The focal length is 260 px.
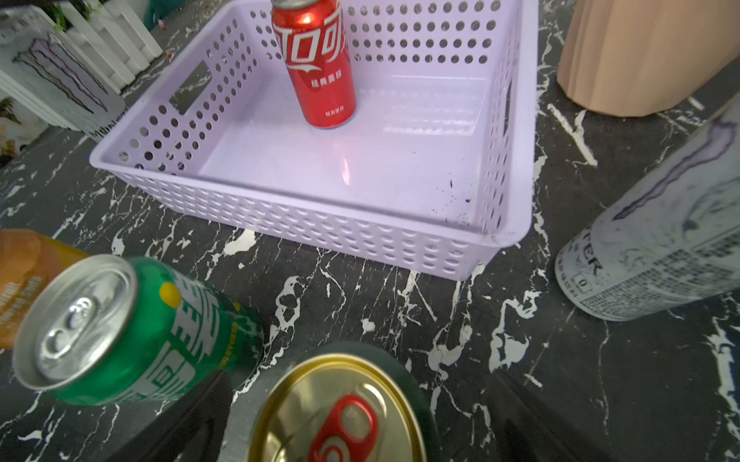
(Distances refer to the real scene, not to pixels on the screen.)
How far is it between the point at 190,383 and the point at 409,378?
12.5 cm

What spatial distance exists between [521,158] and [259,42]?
0.371 metres

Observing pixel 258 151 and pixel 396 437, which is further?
pixel 258 151

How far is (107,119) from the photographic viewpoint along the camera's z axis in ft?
1.012

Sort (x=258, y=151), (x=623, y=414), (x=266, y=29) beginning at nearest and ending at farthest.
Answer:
1. (x=623, y=414)
2. (x=258, y=151)
3. (x=266, y=29)

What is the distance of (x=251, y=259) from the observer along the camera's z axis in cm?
25.0

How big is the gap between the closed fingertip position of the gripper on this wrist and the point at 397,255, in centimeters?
10.9

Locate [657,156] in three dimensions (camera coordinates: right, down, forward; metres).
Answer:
(0.261, -0.064, 0.226)

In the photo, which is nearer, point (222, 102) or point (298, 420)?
point (298, 420)

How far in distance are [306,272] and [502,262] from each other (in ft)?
0.542

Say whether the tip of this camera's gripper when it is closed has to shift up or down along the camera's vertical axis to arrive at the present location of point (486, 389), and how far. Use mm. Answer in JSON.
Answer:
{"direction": "down", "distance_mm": 45}

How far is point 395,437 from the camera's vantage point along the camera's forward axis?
0.078 metres

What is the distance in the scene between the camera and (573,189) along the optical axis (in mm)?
225

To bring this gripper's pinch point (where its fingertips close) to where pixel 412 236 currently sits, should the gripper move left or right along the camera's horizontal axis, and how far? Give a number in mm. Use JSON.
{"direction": "right", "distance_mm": 31}

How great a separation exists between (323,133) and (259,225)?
135 mm

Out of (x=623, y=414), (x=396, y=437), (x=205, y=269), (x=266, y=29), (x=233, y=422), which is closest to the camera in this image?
(x=396, y=437)

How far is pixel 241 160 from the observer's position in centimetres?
31.3

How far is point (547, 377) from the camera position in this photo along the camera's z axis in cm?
17.0

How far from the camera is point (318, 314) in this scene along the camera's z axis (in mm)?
215

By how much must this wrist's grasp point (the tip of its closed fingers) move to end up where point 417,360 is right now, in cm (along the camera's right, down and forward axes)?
(4.1, 3.4, 9.1)

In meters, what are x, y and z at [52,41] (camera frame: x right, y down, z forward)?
(-0.304, -0.179, 0.257)

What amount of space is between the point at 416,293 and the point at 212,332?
14.3cm

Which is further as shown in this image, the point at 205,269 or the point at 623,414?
the point at 205,269

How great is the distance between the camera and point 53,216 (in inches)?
13.07

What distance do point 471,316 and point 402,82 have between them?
0.271 metres

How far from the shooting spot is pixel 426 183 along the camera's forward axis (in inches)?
9.94

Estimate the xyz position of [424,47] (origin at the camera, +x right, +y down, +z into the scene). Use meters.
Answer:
(0.075, -0.199, 0.296)
